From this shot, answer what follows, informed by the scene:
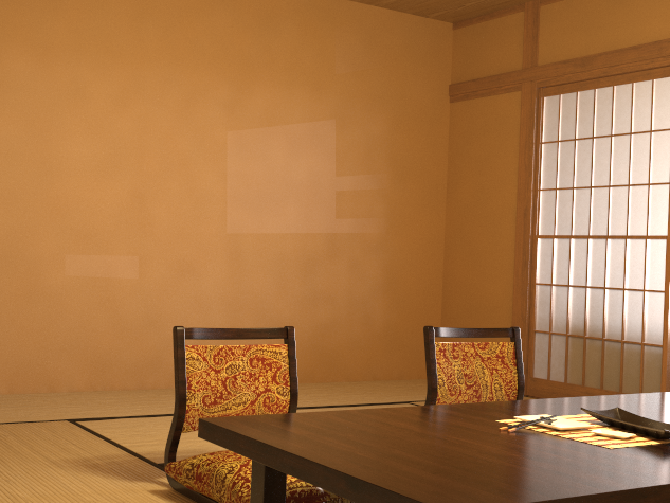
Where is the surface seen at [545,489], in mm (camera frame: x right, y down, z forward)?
(417, 473, 1902)

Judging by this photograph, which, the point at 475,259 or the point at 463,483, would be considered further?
the point at 475,259

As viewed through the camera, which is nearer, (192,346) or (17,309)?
(192,346)

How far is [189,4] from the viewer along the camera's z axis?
550cm

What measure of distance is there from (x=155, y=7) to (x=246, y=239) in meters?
1.48

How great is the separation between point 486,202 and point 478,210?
0.08 m

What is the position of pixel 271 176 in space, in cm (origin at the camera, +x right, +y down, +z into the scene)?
(-40, -47, 584)

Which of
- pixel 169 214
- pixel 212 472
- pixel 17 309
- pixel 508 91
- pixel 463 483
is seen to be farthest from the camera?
pixel 508 91

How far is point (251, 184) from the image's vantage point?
5.76 metres

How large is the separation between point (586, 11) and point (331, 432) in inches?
162

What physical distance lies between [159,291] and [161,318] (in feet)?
0.51

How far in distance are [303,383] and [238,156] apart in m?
1.50

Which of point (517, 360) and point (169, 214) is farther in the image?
point (169, 214)

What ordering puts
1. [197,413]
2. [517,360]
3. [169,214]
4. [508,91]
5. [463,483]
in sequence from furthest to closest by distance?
1. [508,91]
2. [169,214]
3. [517,360]
4. [197,413]
5. [463,483]

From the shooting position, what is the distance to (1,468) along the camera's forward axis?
328cm

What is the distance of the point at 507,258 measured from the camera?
615 centimetres

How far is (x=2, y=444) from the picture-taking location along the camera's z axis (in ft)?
12.1

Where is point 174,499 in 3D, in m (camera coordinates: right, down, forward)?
(-0.52, 0.80, 3.01)

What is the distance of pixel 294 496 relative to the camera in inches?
107

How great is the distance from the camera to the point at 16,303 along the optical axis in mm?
4943

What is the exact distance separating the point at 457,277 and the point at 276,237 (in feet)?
4.60

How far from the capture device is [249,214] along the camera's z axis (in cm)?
575

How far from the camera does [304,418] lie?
2.57 m
